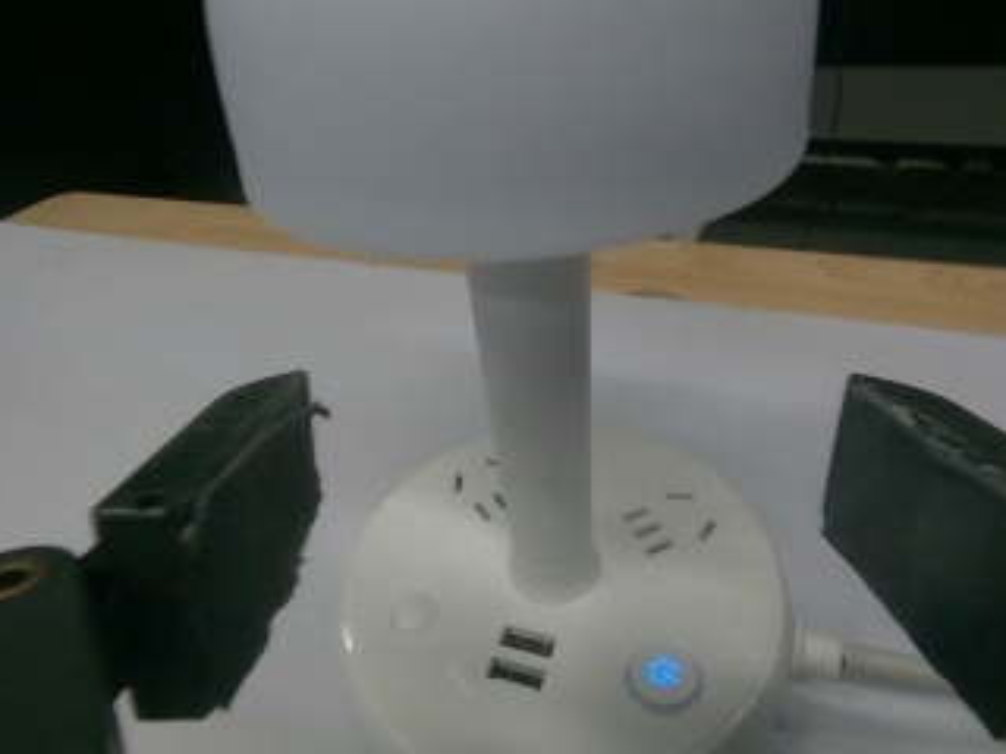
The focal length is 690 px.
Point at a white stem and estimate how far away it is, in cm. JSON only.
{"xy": [529, 293], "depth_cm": 12.4}
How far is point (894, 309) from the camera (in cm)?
34.3
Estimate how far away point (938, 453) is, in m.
0.07
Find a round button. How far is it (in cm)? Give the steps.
Position in the image: (661, 667)
Edge pixels: (630, 675), (699, 675)
Size in pixels = 699 - 630 = 69 px
Real size ≈ 1.5 cm
Depth = focal length * real size / size in pixels = 690 * 1.5 / 69 = 15.0 cm
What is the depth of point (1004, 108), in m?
1.36
